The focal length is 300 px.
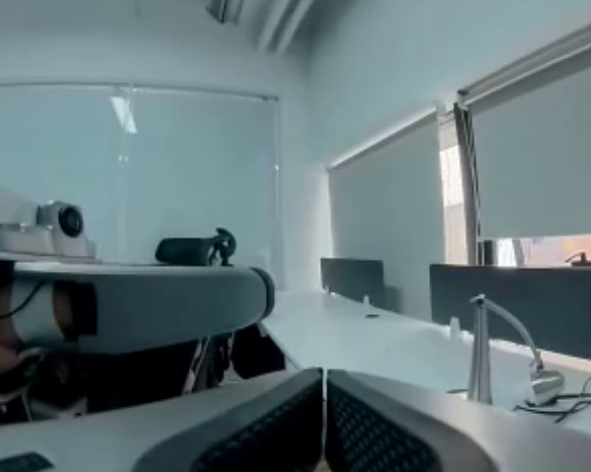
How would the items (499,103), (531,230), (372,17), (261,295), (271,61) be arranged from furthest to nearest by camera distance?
(271,61)
(372,17)
(499,103)
(531,230)
(261,295)

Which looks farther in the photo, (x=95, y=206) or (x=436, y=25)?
(x=95, y=206)

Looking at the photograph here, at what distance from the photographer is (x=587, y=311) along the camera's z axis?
1.820 feet

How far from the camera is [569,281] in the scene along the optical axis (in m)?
0.61

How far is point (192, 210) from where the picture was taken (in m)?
2.26

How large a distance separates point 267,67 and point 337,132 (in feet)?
3.28

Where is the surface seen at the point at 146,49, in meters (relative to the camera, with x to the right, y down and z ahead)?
(-1.259, -1.505, 2.168)

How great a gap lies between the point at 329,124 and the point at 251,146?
0.67 m

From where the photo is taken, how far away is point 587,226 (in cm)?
74.1

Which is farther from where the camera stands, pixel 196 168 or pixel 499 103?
pixel 196 168

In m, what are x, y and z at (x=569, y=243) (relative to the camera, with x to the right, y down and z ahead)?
(1.202, 0.042, 1.034)

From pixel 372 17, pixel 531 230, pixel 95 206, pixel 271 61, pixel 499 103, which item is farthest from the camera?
pixel 271 61

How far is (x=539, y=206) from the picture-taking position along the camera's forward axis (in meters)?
0.91

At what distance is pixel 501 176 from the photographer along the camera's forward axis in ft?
3.51

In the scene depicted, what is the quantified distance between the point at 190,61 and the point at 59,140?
47.16 inches

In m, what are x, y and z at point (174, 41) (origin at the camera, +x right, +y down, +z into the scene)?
(-1.055, -1.617, 2.245)

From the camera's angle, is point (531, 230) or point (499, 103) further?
point (499, 103)

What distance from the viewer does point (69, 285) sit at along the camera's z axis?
0.10m

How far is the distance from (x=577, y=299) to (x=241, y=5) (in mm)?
2922

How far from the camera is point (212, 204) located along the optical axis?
2.31 metres

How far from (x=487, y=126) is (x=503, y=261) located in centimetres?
66.7

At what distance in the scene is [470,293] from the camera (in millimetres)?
941

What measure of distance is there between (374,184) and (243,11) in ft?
6.29
